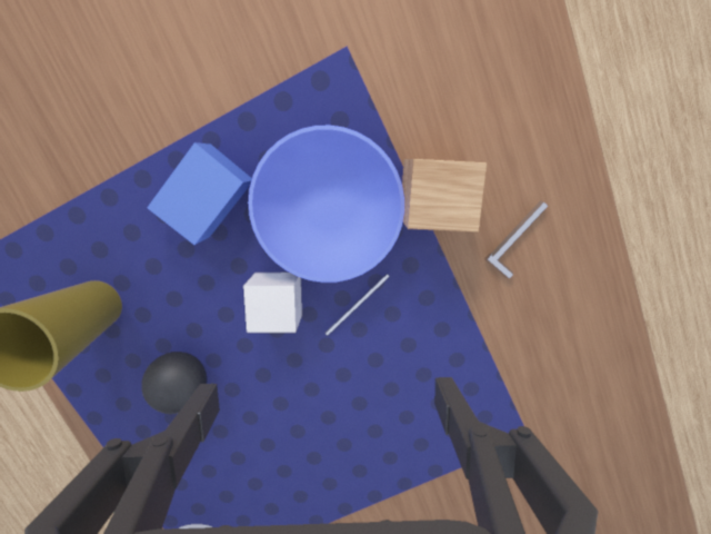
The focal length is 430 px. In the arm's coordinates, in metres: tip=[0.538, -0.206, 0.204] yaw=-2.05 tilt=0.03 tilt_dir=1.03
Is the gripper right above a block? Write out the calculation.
Block: pixel (442, 194)
Spot straight below the gripper: (341, 280)
Offset right in the picture ≈ 0.078 m
Offset up in the picture ≈ 0.072 m
Picture right, in the arm's axes = (cos(yaw), sin(yaw)) = (cos(-2.05), sin(-2.05)) = (-0.461, -0.887)
Picture up, in the arm's axes = (-sin(yaw), cos(yaw)) = (0.887, -0.461)
Move = offset right × picture right + offset up × picture up = 0.078 × (-0.461, -0.887) + 0.072 × (0.887, -0.461) = (0.028, -0.102) m
Goal = tip + move = (0.538, -0.206) + (0.028, -0.102) = (0.566, -0.308) m
Distance to move = √(0.028² + (-0.102)²) = 0.106 m
Lined up (within 0.02 m)? 0.106 ≥ 0.02, so no
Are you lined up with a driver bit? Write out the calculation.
Driver bit: pixel (357, 304)
Spot straight below the gripper: (341, 280)
Offset right in the picture ≈ 0.013 m
Offset up in the picture ≈ -0.035 m
Picture right, in the arm's axes = (cos(yaw), sin(yaw)) = (cos(-2.05), sin(-2.05)) = (-0.461, -0.887)
Picture up, in the arm's axes = (-sin(yaw), cos(yaw)) = (0.887, -0.461)
Move = offset right × picture right + offset up × picture up = 0.013 × (-0.461, -0.887) + (-0.035) × (0.887, -0.461) = (-0.037, 0.005) m
Goal = tip + move = (0.538, -0.206) + (-0.037, 0.005) = (0.501, -0.201) m
Distance to move = √((-0.037)² + 0.005²) = 0.037 m
Lined up (within 0.02 m)? 0.037 ≥ 0.02, so no
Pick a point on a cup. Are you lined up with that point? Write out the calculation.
Cup: pixel (62, 325)
Spot straight below the gripper: (341, 280)
Offset right in the picture ≈ -0.209 m
Offset up in the picture ≈ -0.018 m
Picture right, in the arm's axes = (cos(yaw), sin(yaw)) = (cos(-2.05), sin(-2.05)) = (-0.461, -0.887)
Picture up, in the arm's axes = (-sin(yaw), cos(yaw)) = (0.887, -0.461)
Move = offset right × picture right + offset up × picture up = -0.209 × (-0.461, -0.887) + (-0.018) × (0.887, -0.461) = (0.080, 0.194) m
Goal = tip + move = (0.538, -0.206) + (0.080, 0.194) = (0.618, -0.012) m
Distance to move = √(0.080² + 0.194²) = 0.210 m
Lined up (within 0.02 m)? 0.210 ≥ 0.02, so no
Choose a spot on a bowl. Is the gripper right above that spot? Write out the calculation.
Bowl: pixel (326, 204)
Spot straight below the gripper: (341, 280)
Offset right in the picture ≈ -0.014 m
Offset up in the picture ≈ 0.060 m
Picture right, in the arm's axes = (cos(yaw), sin(yaw)) = (cos(-2.05), sin(-2.05)) = (-0.461, -0.887)
Picture up, in the arm's axes = (-sin(yaw), cos(yaw)) = (0.887, -0.461)
Move = offset right × picture right + offset up × picture up = -0.014 × (-0.461, -0.887) + 0.060 × (0.887, -0.461) = (0.060, -0.015) m
Goal = tip + move = (0.538, -0.206) + (0.060, -0.015) = (0.598, -0.221) m
Distance to move = √(0.060² + (-0.015)²) = 0.062 m
Lined up (within 0.02 m)? 0.062 ≥ 0.02, so no
